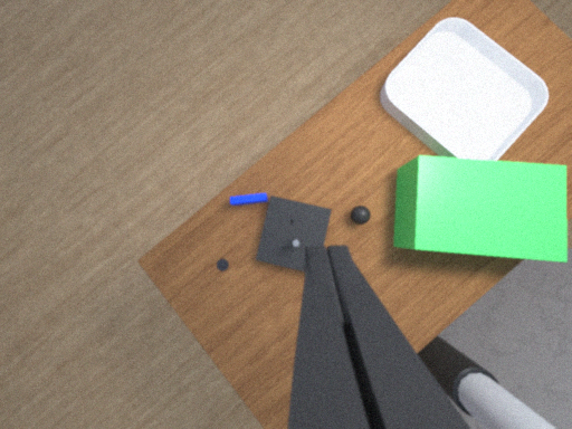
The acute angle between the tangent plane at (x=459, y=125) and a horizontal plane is 0 degrees.
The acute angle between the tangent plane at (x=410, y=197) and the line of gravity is 0 degrees.
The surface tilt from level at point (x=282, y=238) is 0 degrees.
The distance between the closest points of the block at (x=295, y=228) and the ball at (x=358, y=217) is 3.9 cm.
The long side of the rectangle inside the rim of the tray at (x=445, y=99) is 26.6 cm.
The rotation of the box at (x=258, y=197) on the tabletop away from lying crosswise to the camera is 6 degrees.
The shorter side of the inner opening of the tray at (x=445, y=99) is 22.9 cm.
